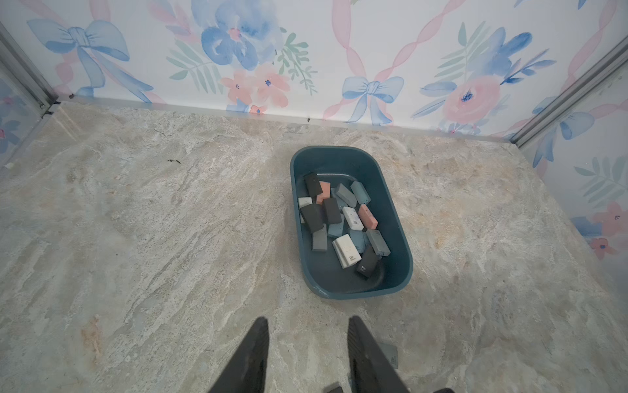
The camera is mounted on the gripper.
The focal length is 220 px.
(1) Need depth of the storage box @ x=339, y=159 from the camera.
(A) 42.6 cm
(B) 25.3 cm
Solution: A
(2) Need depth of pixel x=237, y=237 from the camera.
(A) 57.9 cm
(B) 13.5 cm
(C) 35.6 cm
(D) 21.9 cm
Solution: C
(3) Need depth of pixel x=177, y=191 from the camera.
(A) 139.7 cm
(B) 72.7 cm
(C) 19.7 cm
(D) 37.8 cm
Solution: D
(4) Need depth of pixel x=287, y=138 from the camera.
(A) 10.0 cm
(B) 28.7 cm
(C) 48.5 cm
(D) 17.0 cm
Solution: C
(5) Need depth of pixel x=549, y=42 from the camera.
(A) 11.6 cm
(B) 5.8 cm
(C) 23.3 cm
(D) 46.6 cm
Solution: D
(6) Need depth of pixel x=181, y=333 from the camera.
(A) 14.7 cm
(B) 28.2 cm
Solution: B
